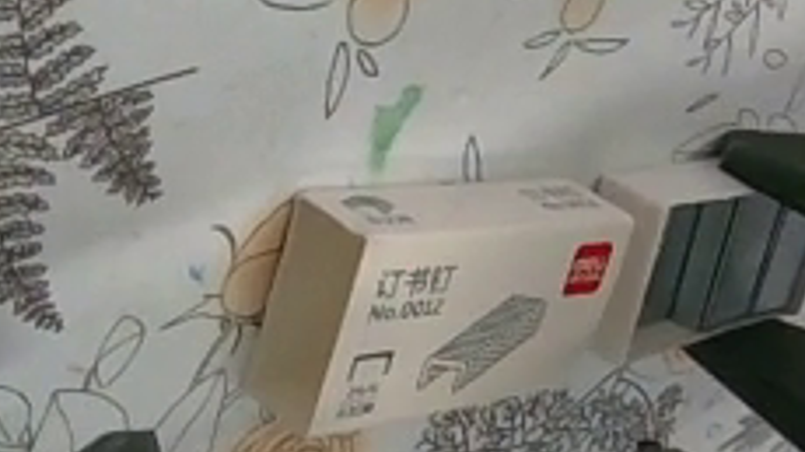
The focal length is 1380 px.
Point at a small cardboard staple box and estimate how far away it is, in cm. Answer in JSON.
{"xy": [421, 299], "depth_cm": 18.1}
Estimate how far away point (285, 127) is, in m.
0.17
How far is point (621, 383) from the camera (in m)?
0.26
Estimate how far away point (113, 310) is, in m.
0.17
